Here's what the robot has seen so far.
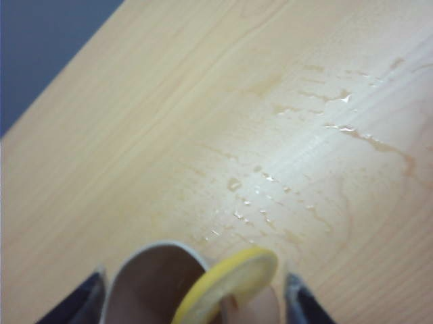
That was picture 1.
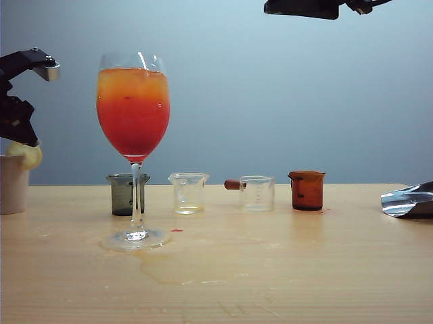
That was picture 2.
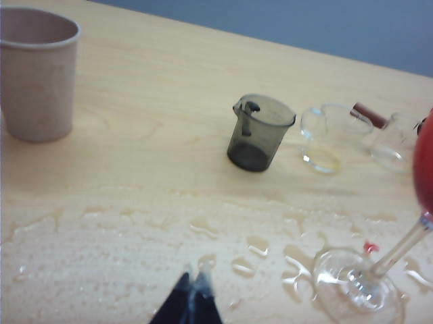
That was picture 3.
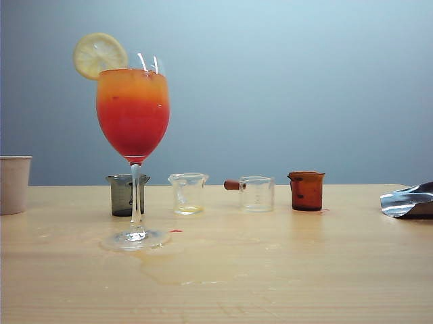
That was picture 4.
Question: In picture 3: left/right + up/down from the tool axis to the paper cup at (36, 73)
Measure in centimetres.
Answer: Left by 12.9 cm, up by 2.7 cm

